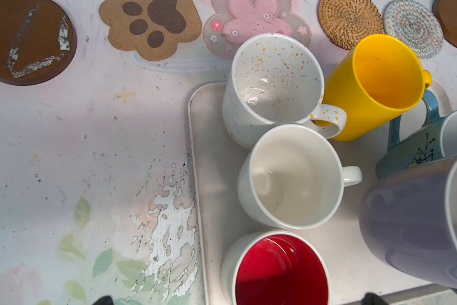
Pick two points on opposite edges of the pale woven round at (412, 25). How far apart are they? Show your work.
Physical span ~ 10.8 cm
Edges: (387, 5), (441, 48)
Span in pixels = sqrt((441 - 387)**2 + (48 - 5)**2) = 69 px
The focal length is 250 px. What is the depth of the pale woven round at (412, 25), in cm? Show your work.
Depth = focal length * physical span / span in pixels = 250 * 10.8 / 69 = 39.1 cm
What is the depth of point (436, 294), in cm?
30.2
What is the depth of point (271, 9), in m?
0.363
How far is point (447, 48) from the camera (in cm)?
41.2
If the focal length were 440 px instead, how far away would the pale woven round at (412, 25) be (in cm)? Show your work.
Depth = focal length * physical span / span in pixels = 440 * 10.8 / 69 = 68.9 cm
